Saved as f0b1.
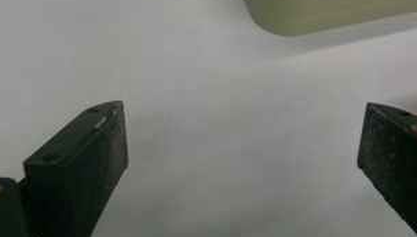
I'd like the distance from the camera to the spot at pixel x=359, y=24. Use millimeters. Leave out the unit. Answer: 161
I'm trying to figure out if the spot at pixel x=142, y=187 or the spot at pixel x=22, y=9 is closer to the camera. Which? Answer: spot at pixel x=142, y=187
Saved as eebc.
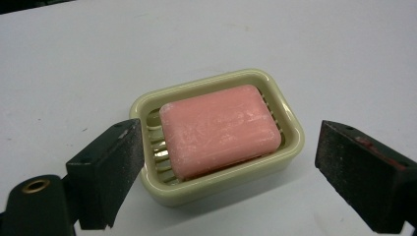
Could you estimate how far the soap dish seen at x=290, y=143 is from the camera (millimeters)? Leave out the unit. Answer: 158
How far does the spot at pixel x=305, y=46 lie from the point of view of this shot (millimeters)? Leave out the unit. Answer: 249
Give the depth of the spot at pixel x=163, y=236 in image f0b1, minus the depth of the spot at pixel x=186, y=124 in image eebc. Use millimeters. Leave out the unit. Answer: -31
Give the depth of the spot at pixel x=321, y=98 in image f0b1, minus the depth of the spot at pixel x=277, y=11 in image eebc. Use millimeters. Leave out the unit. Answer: -137
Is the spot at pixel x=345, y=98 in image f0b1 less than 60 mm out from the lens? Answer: No
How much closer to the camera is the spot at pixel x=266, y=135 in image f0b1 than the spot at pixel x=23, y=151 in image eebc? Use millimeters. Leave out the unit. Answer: 46
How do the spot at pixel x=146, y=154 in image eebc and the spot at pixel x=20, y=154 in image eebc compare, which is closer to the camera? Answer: spot at pixel x=146, y=154 in image eebc
